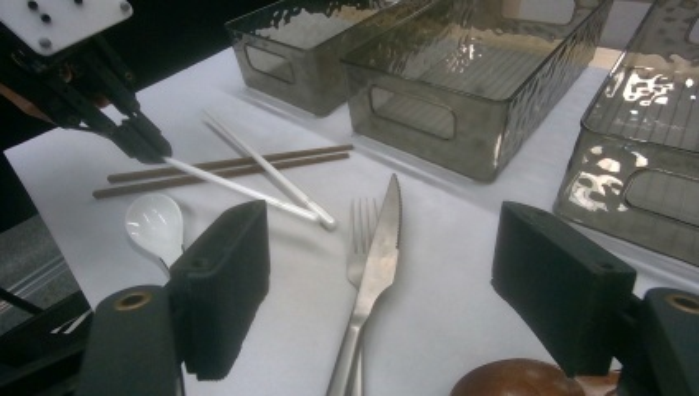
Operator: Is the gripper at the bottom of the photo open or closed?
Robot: It is open.
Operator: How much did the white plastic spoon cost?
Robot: I can't tell the spoon's price from the photo.
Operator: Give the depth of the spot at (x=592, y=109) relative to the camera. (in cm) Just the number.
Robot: 21.7
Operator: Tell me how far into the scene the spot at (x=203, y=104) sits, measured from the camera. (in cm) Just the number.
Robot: 45.2
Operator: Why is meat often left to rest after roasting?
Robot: Resting lets the juices settle back into the meat, so less runs out when it is cut.
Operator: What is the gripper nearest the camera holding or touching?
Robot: The gripper nearest the camera doesn't appear to be holding anything between its jaws.
